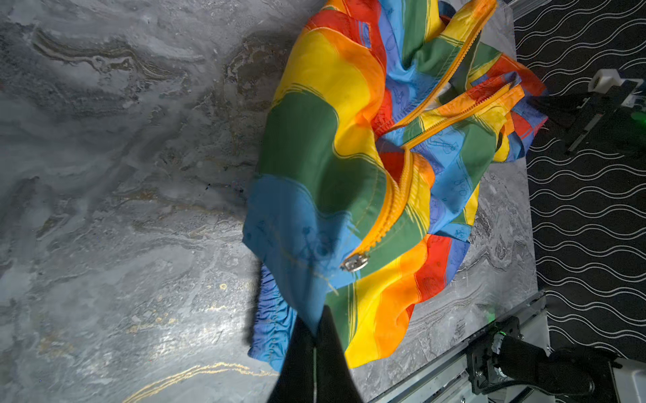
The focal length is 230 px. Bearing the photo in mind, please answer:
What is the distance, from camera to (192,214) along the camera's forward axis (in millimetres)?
189

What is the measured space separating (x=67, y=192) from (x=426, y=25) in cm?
38.7

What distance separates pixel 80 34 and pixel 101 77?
30mm

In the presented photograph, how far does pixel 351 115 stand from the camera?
15.8 cm

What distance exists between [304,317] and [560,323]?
2.716 feet

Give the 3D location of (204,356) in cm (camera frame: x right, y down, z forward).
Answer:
(-9.4, 12.9, 18.6)

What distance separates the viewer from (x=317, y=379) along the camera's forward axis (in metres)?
0.061

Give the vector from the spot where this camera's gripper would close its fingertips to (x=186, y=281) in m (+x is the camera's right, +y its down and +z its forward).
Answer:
(-0.107, 0.019, 0.089)

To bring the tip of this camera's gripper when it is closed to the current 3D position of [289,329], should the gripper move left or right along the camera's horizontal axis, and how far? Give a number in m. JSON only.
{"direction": "left", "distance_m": 0.026}

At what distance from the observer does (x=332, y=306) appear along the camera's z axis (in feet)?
0.541

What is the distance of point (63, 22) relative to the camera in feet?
0.514

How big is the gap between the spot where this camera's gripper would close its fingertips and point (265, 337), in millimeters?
138

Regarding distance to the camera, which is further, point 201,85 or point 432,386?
point 432,386

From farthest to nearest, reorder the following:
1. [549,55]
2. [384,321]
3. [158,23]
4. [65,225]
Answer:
[549,55], [384,321], [158,23], [65,225]

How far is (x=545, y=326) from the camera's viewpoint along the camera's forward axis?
573 mm

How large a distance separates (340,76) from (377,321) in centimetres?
21.0

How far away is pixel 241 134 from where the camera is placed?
21.5 centimetres

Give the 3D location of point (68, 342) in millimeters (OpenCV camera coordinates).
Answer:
(-163, 94, 147)

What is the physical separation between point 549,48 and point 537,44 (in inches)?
1.28

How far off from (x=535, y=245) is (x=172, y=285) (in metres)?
0.821

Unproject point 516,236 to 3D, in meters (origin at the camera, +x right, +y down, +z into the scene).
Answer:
(0.465, 0.103, 0.525)

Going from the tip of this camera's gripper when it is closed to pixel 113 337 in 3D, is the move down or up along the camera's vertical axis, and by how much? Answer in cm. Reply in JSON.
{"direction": "down", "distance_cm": 4.7}

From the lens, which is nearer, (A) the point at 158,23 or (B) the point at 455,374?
(A) the point at 158,23

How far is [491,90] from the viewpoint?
0.309 m

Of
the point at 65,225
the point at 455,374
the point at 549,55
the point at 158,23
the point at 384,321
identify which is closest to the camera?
the point at 65,225

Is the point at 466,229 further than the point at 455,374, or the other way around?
the point at 455,374

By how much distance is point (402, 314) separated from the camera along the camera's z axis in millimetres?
239
